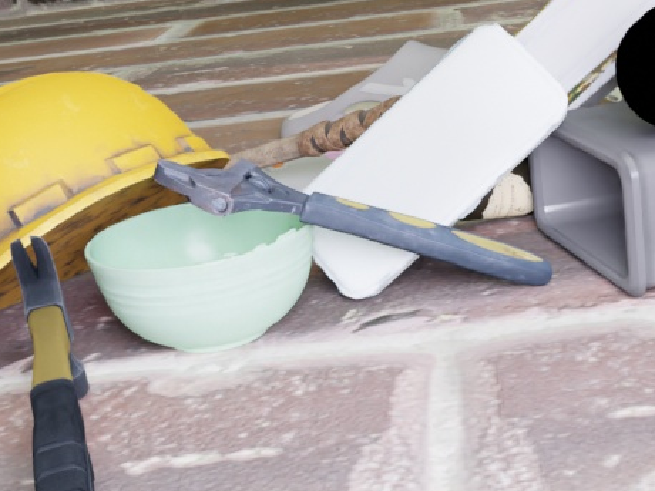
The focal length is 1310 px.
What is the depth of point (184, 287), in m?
0.822
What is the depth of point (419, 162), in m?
0.898
